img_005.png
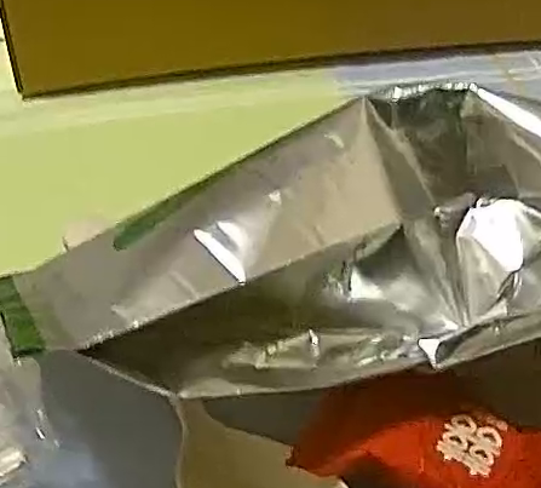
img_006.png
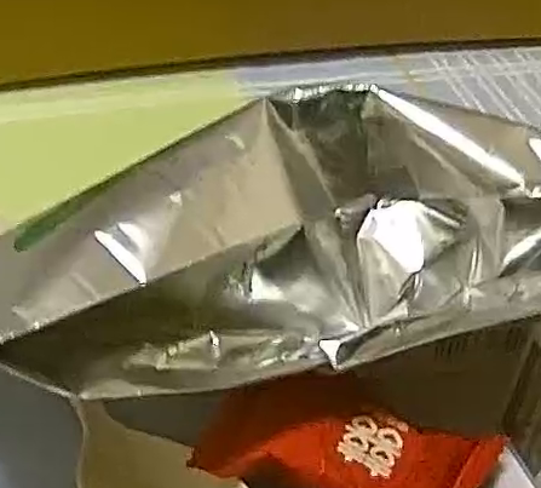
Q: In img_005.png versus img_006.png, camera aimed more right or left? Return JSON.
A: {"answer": "left"}
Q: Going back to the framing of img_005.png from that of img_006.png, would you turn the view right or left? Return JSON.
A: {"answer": "left"}
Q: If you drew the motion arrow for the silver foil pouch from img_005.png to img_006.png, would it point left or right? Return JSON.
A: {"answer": "left"}
